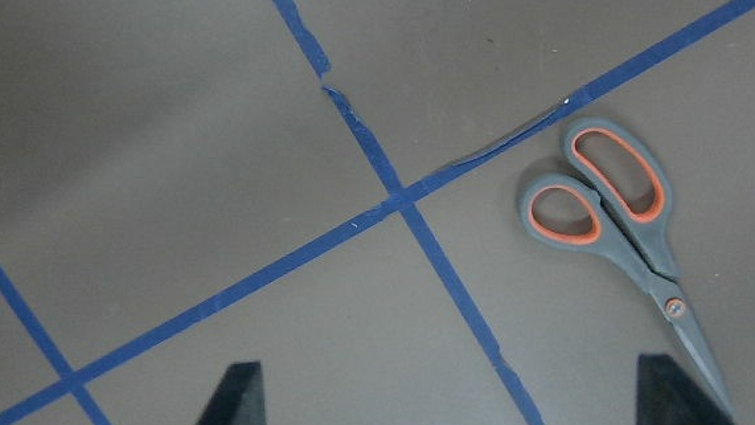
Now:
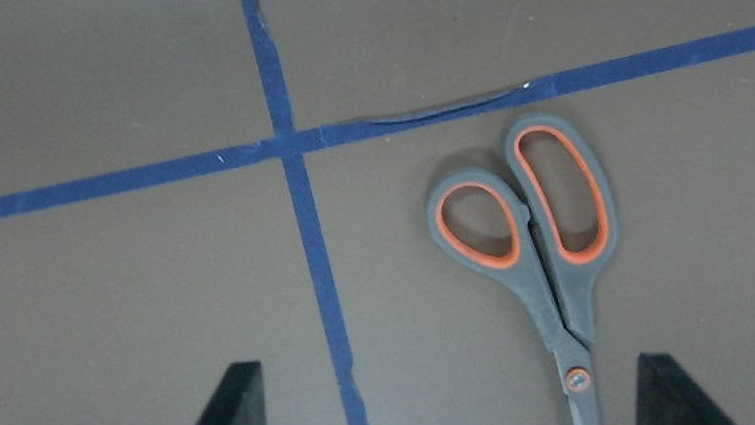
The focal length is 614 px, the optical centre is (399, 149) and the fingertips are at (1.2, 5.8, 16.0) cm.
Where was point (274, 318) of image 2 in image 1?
[429, 330]
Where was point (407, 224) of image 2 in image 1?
[509, 231]
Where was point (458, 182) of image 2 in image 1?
[538, 188]
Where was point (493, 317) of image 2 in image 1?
[595, 280]
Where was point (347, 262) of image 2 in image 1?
[471, 273]
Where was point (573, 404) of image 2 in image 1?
[677, 327]
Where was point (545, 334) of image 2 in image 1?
[639, 281]
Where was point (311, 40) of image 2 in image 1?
[395, 118]
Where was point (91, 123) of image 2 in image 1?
[253, 228]
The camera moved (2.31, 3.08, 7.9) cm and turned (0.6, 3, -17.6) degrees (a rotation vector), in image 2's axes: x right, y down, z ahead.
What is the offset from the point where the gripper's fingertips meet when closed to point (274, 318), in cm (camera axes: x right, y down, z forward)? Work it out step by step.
In image 1: (429, 330)
Lens distortion: small
Corrected for the turn = (429, 330) rotated by (-0.6, -3, 17.6) degrees = (340, 333)
Disparity in x = 340 - 274 = 66 px
Pixels from centre = 340 - 399 = -59 px
Depth = (focal length * move right - pixels from centre * move ahead) / disparity = (614 * 2.31 - (-59) * 7.9) / 66 = (1418.34 - (-466.1)) / 66 = 1884.44 / 66 = 28.6 cm
Right of the camera = (x - centre x) * depth / focal length = (274 - 399) * 28.6 / 614 = -5.8 cm
Down from the camera = (y - centre y) * depth / focal length = (318 - 149) * 28.6 / 614 = 7.9 cm
Offset = (right, down, depth) - fingertips = (-5.8, 7.9, 28.6) - (1.2, 5.8, 16.0) = (-7.0, 2.1, 12.6) cm
Would closing now pinch that exact spot? no
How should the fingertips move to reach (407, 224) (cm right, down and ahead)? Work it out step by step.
In image 1: (509, 231)
Lens distortion: small
Corrected for the turn = (509, 231) rotated by (-0.6, -3, 17.6) degrees = (446, 261)
Disparity in x = 446 - 407 = 39 px
Pixels from centre = 446 - 399 = 47 px
Depth = (focal length * move right - pixels from centre * move ahead) / disparity = (614 * 2.31 - 47 * 7.9) / 39 = (1418.34 - 371.3) / 39 = 1047.04 / 39 = 26.8 cm
Right of the camera = (x - centre x) * depth / focal length = (407 - 399) * 26.8 / 614 = 0.3 cm
Down from the camera = (y - centre y) * depth / focal length = (224 - 149) * 26.8 / 614 = 3.3 cm
Offset = (right, down, depth) - fingertips = (0.3, 3.3, 26.8) - (1.2, 5.8, 16.0) = (-0.9, -2.5, 10.8) cm
Would closing now pinch that exact spot? no
